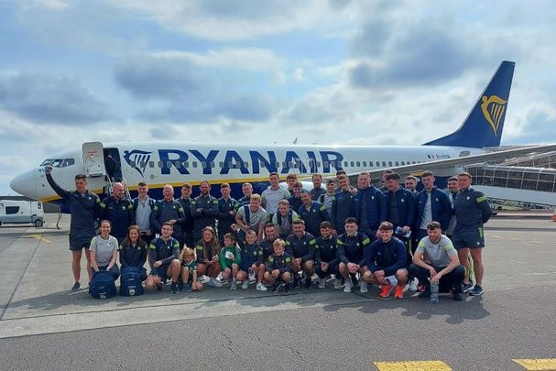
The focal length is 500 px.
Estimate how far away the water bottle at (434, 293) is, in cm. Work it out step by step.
Opposite edges: (434, 282), (434, 303)
Actual size ≈ 30.6 cm
Size in pixels = 303 - 282 = 21 px
Distance = focal length * actual size / size in pixels = 500 * 30.6 / 21 = 728.6 cm
